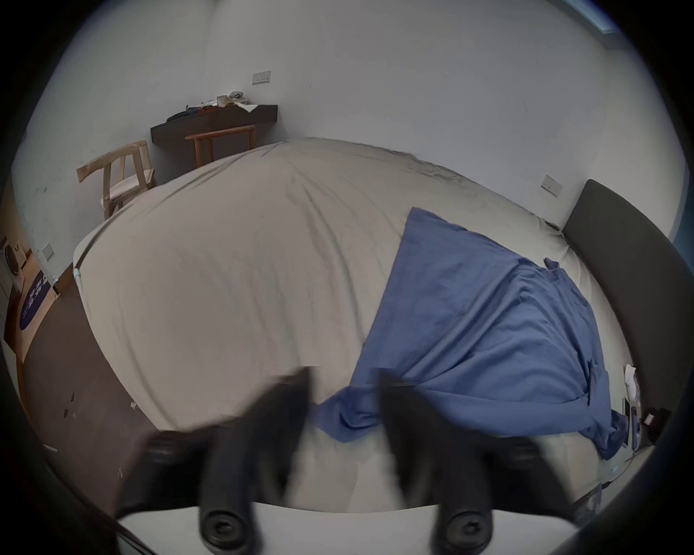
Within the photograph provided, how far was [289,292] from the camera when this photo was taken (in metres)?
0.25

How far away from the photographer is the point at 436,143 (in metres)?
1.02

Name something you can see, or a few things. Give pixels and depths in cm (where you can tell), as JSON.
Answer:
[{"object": "shirt", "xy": [489, 329], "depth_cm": 20.7}, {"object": "wooden chair", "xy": [121, 176]}]

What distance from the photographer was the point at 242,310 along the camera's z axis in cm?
22.4

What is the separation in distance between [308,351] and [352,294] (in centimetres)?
9.6

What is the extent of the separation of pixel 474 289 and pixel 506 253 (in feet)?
0.75

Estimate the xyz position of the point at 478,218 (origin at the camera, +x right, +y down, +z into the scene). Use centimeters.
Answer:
(42.8, -19.5, 56.8)

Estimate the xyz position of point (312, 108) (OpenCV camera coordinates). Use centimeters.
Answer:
(-24.4, -117.7, 109.8)

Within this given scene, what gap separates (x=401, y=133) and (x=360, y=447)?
144.0cm

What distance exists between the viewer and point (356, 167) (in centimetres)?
71.4

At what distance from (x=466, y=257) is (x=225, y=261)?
1.426 feet

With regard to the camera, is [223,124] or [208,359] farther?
[223,124]

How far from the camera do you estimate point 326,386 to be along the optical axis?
0.18 metres

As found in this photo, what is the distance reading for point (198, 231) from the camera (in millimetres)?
318

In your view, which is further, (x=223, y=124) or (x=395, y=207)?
(x=223, y=124)

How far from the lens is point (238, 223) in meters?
0.35

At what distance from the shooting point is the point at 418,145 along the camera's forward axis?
1072mm

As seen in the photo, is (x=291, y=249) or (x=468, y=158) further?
(x=468, y=158)
